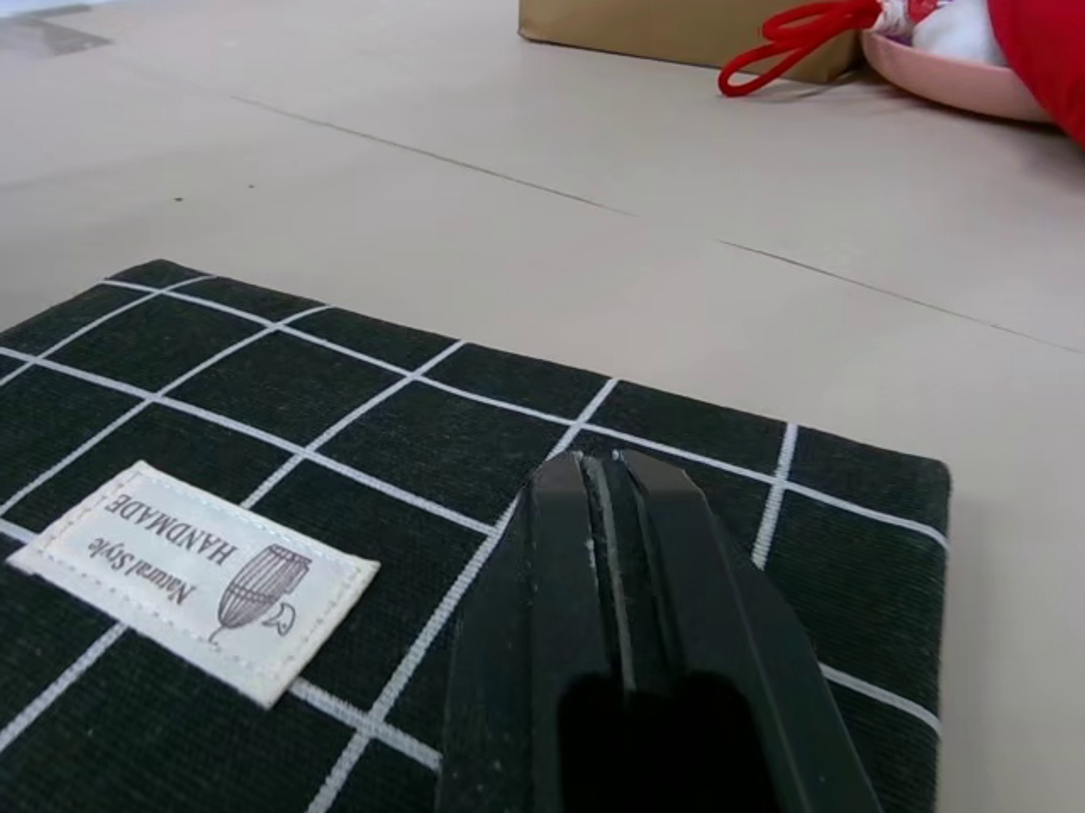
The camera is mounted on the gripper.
| depth of the white label at <197, 576> | 10.2 cm |
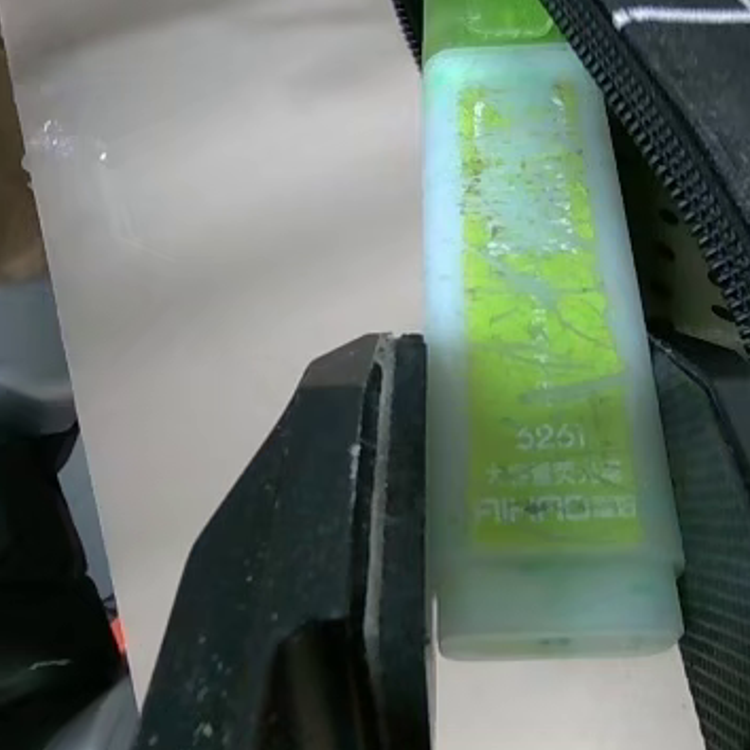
| depth of the highlighter at <528, 272> | 9.4 cm |
